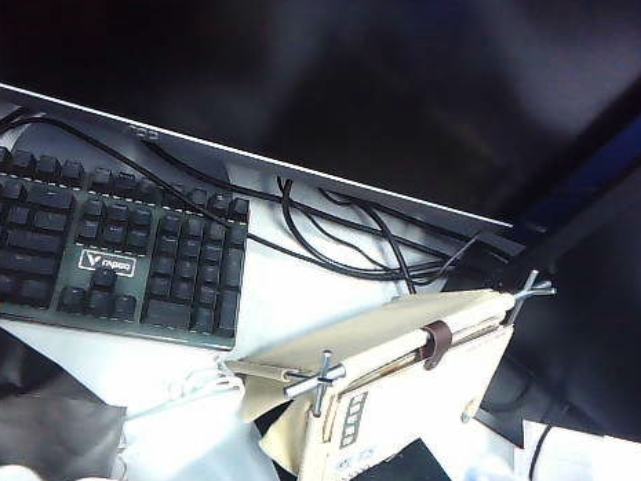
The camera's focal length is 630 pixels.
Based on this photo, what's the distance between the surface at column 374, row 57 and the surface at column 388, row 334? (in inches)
7.5 inches
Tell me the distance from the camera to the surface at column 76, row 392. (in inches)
13.5 inches
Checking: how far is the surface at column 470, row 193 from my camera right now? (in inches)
20.0 inches
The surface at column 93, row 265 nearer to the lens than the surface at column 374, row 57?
No
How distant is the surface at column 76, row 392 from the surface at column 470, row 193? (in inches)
12.9 inches
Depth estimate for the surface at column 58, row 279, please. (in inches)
18.9 inches
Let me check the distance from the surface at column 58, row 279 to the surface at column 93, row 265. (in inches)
1.1 inches
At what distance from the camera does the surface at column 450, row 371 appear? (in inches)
19.4 inches
